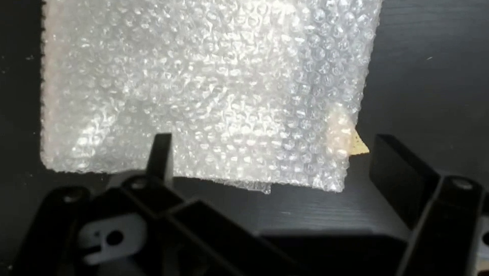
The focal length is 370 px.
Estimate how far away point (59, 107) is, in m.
0.36
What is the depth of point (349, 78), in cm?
33.0
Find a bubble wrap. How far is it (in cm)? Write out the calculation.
Position in the image: (188, 49)
Edges: (41, 37), (367, 72)
Span in the image = √((367 − 41)² + (72 − 37)²) = 328 px
True span ≈ 30.0 cm
Depth = focal length × true span / span in the image = 370 × 30.0 / 328 = 33.8 cm
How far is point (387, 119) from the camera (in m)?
0.34
